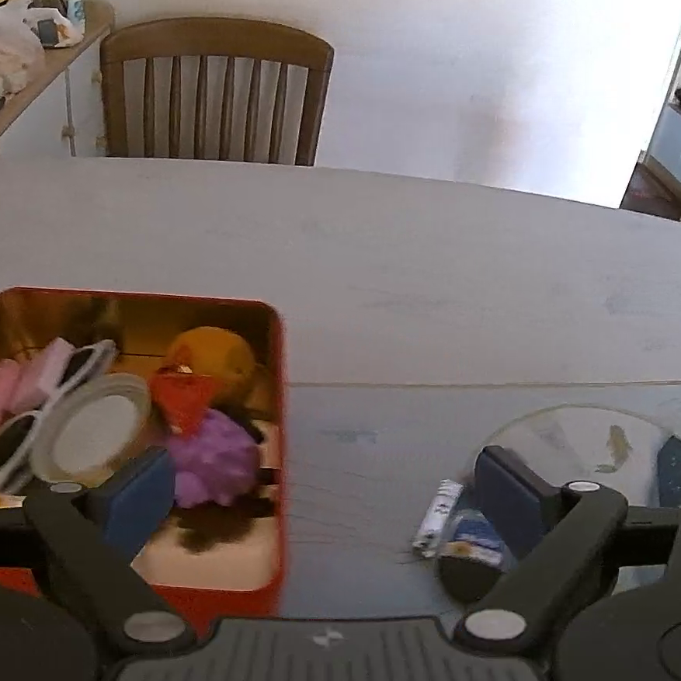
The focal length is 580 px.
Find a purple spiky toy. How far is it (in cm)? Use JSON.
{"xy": [216, 456], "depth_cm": 27.4}
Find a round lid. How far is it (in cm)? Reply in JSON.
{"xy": [99, 432], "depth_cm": 28.4}
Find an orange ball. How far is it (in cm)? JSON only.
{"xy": [212, 355], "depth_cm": 31.4}
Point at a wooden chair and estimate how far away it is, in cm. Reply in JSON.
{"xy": [219, 37], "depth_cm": 103.1}
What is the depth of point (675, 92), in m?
2.599
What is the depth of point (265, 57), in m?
1.053
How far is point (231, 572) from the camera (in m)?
0.280
